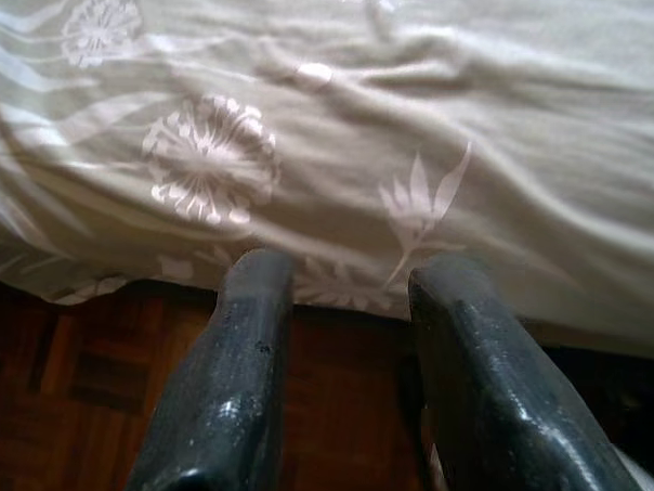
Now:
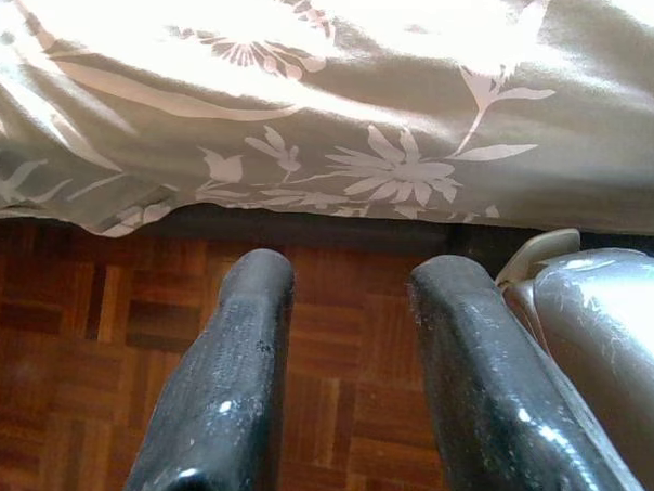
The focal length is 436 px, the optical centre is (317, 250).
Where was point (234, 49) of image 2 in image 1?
[189, 177]
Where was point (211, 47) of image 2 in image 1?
[169, 172]
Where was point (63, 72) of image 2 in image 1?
[28, 174]
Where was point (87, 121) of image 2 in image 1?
[45, 219]
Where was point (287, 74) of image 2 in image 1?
[236, 203]
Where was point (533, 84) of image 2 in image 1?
[448, 238]
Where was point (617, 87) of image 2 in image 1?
[518, 249]
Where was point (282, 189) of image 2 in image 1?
hidden
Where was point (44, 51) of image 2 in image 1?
[12, 154]
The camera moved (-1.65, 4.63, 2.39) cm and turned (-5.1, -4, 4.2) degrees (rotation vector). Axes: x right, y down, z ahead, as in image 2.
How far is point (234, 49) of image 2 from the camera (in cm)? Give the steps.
Match in image 1: (189, 177)
Lens distortion: small
Without the rotation = (189, 177) rotated by (5.1, 4, -4.2) degrees = (213, 147)
Disparity in y = 147 - 49 = 98 px
Pixels from centre = 147 - 250 = -103 px
Depth = (focal length · move down - pixels from centre · move ahead) / disparity = (436 · 4.63 - (-103) · 2.39) / 98 = (2018.68 - (-246.17)) / 98 = 2264.85 / 98 = 23.1 cm
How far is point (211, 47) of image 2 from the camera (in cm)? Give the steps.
Match in image 1: (169, 172)
Lens distortion: small
Without the rotation = (169, 172) rotated by (5.1, 4, -4.2) degrees = (193, 143)
Disparity in y = 143 - 47 = 96 px
Pixels from centre = 143 - 250 = -107 px
Depth = (focal length · move down - pixels from centre · move ahead) / disparity = (436 · 4.63 - (-107) · 2.39) / 96 = (2018.68 - (-255.73)) / 96 = 2274.41 / 96 = 23.7 cm
